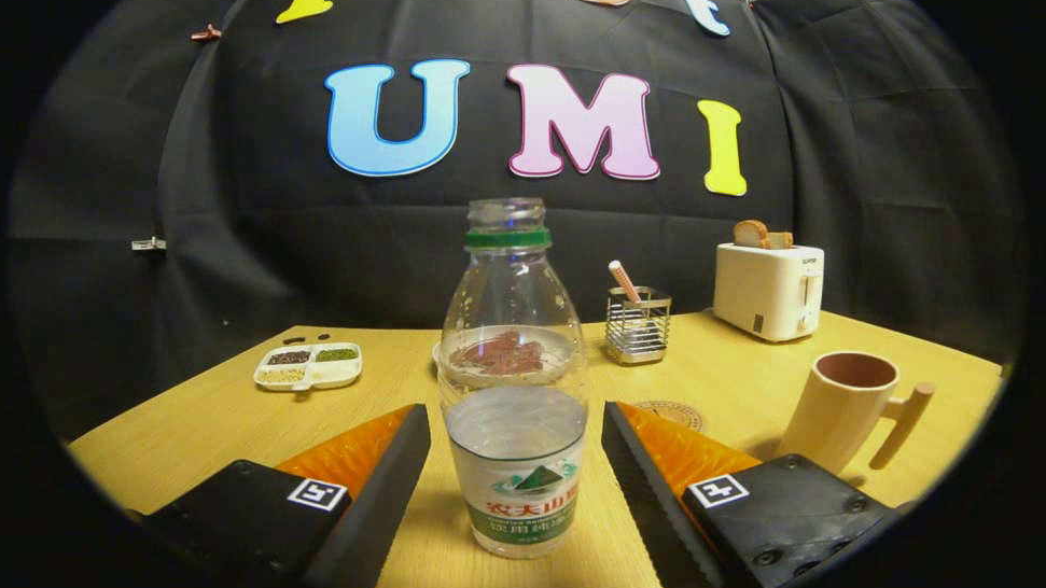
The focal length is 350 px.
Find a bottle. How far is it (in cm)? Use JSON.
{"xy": [510, 367], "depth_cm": 12.4}
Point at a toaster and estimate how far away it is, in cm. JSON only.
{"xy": [768, 281], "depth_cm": 44.7}
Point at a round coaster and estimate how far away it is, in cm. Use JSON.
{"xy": [672, 410], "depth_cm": 30.1}
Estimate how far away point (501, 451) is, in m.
0.125
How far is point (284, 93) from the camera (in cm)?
55.7
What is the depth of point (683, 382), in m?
0.359
